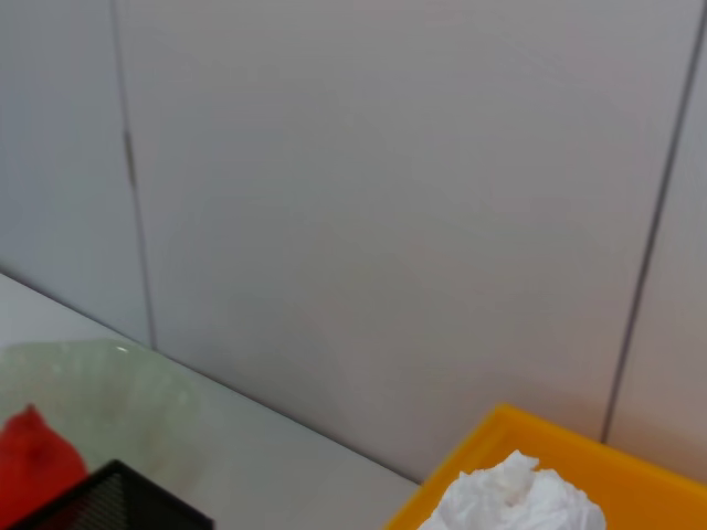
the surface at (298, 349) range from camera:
492 mm
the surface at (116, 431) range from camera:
504 mm
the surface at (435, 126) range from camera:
365 mm
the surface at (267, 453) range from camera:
491 mm
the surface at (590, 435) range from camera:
379 mm
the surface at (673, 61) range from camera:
291 mm
